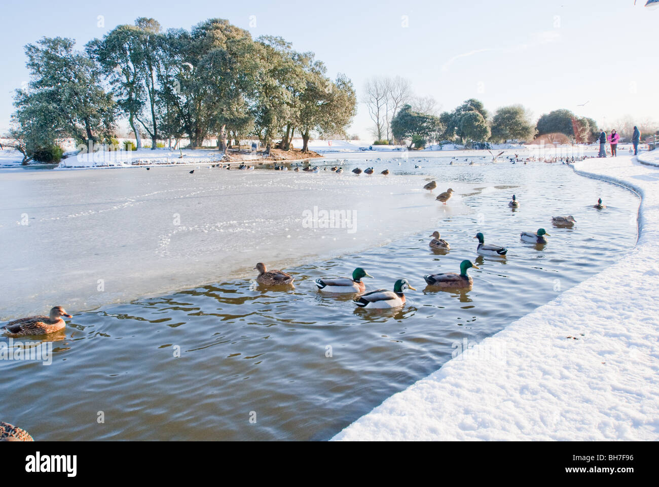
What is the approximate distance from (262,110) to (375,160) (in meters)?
14.5

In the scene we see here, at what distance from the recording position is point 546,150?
6731 centimetres

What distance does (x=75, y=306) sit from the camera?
6.62 meters

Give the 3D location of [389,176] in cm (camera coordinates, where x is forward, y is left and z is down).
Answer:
(2959, -399, -446)

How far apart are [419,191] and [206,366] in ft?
55.6

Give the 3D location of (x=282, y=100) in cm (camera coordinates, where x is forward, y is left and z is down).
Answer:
(5100, 543, -1639)

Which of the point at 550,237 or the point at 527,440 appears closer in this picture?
the point at 527,440

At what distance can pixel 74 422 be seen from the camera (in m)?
3.92

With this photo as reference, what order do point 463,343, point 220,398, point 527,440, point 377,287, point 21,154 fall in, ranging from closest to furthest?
1. point 527,440
2. point 220,398
3. point 463,343
4. point 377,287
5. point 21,154

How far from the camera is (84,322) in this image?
6.05 meters

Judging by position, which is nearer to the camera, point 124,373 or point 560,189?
point 124,373

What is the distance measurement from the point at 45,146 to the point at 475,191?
49415 mm

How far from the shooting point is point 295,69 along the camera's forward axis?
52.6 metres

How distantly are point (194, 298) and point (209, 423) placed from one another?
330 centimetres

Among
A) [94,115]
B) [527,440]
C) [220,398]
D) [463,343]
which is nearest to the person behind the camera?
[527,440]

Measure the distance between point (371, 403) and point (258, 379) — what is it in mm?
1213

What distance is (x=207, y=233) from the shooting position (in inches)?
445

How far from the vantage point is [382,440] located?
280 cm

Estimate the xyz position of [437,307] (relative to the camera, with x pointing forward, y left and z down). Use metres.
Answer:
(6.50, -1.57, 0.94)

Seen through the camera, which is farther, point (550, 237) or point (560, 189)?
point (560, 189)

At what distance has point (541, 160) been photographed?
41625mm

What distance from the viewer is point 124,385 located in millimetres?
4512

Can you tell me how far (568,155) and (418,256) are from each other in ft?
148
